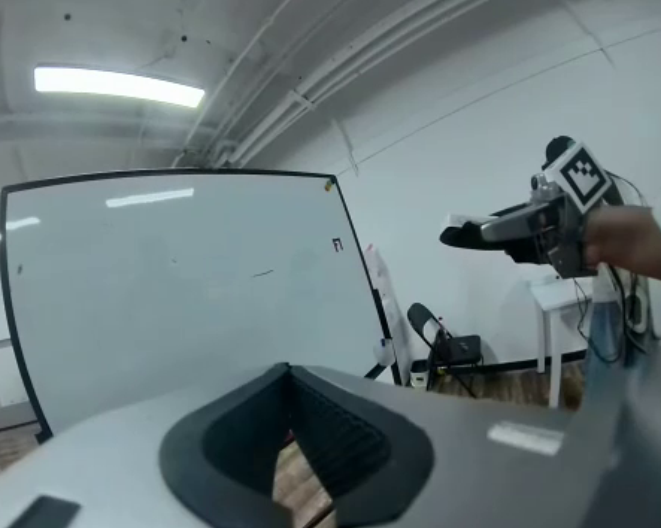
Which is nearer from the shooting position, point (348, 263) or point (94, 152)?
point (348, 263)

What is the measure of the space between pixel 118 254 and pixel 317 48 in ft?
9.137

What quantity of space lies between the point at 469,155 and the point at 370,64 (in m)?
1.100

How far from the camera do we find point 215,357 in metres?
0.515

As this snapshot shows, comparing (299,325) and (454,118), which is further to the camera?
(454,118)

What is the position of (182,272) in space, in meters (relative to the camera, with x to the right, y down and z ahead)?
(-0.376, 0.025, 0.499)

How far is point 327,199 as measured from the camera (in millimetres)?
986

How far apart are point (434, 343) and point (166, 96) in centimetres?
272.9

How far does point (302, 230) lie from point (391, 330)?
1.589 metres

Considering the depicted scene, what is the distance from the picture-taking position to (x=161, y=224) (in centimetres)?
47.7

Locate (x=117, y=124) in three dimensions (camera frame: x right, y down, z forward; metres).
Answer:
(-2.418, -1.673, 1.619)

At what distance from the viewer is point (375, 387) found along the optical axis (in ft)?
0.292

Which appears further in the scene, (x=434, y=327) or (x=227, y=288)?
(x=434, y=327)

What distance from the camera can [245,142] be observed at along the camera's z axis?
6.964 feet

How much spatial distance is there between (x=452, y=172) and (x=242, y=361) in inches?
78.95

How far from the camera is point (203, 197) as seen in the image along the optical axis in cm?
57.6

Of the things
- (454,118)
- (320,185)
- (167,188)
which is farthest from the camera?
(454,118)

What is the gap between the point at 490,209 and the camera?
1.644m

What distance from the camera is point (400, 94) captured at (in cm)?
180.2

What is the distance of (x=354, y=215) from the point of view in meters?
2.271

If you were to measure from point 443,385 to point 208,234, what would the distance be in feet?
7.195

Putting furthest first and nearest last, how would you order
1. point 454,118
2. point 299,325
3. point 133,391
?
point 454,118, point 299,325, point 133,391

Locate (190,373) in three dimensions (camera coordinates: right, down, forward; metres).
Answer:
(-0.336, 0.282, 0.460)
